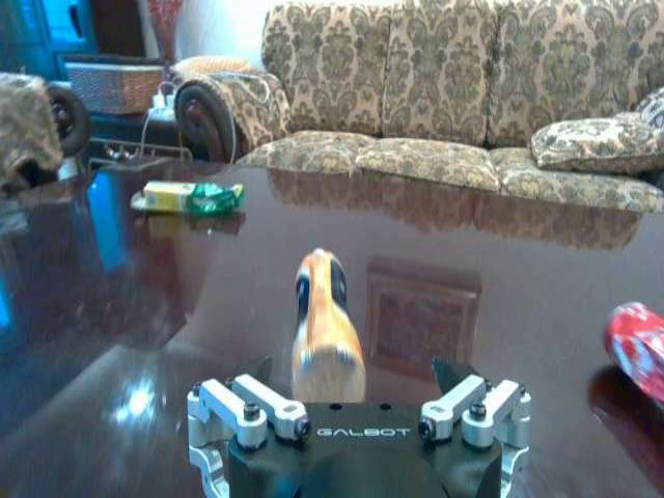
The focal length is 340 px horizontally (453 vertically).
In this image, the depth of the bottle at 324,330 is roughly 28.8 cm.
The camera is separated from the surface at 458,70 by 168.9 cm.
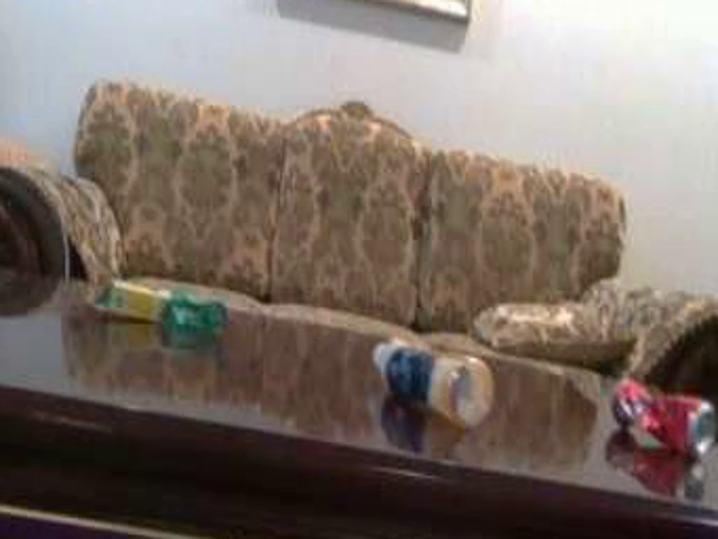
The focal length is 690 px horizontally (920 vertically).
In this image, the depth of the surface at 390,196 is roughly 257.8 cm.
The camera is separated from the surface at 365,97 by 287.0 cm.
